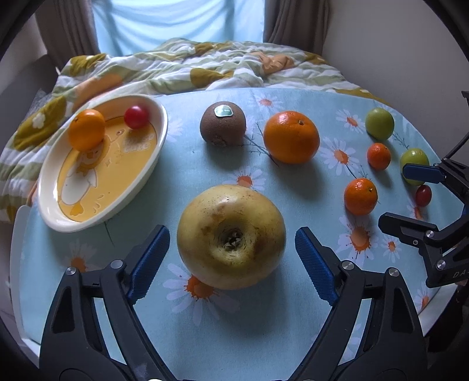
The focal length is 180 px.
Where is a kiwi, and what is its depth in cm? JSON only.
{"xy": [220, 131], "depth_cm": 17.3}
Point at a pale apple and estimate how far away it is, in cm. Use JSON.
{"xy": [230, 230], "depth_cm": 9.2}
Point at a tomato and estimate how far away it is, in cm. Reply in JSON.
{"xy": [135, 117], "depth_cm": 18.9}
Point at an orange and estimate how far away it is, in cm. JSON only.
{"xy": [290, 135], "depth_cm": 15.4}
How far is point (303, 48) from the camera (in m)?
1.06
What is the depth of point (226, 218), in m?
0.09
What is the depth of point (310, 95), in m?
0.27
